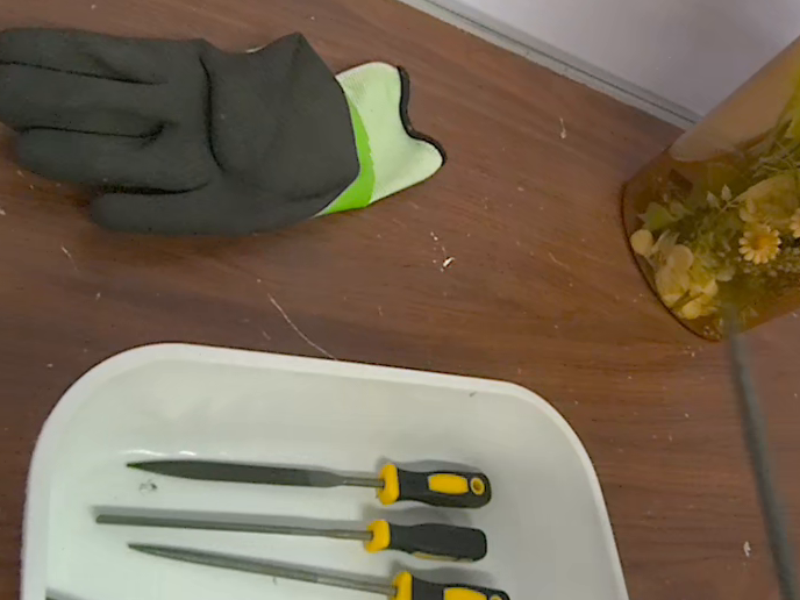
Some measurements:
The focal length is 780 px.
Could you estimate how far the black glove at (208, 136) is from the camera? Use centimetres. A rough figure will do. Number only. 38
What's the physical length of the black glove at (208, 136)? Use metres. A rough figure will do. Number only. 0.17
